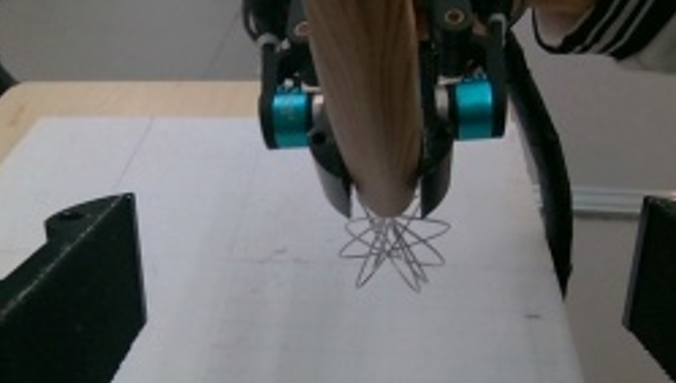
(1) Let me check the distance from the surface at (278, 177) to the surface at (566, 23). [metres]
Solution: 0.295 m
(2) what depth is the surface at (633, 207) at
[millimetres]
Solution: 1374 mm
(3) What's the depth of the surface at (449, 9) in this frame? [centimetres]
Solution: 16.0 cm
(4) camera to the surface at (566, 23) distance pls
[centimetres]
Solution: 30.8 cm
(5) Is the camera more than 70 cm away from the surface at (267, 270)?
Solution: No
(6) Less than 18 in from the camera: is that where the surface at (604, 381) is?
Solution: No
